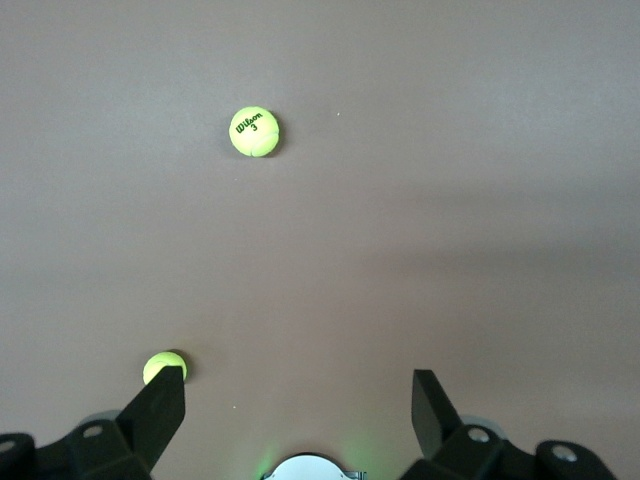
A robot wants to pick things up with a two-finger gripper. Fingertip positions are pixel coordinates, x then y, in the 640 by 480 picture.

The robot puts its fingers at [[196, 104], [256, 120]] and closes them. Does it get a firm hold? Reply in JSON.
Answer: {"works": false, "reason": "finger_hits_object"}

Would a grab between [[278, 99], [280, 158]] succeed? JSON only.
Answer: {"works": false, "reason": "slips"}

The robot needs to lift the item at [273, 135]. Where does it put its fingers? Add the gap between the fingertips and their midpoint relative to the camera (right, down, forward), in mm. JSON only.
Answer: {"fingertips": [[250, 162], [262, 101]], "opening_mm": 87, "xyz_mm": [-95, -159, 550]}

